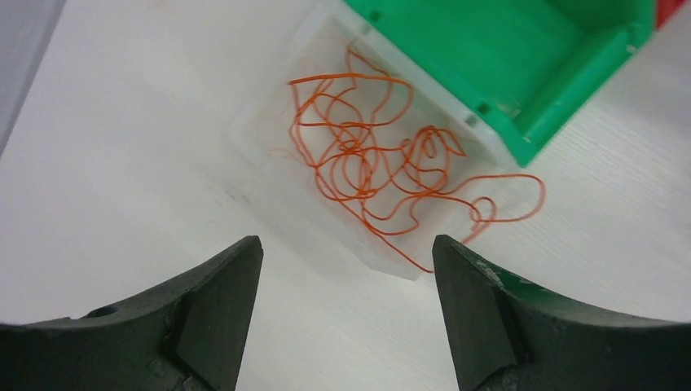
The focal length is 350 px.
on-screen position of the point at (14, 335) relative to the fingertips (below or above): below
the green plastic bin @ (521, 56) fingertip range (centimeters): 22.7
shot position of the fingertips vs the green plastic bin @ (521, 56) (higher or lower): lower
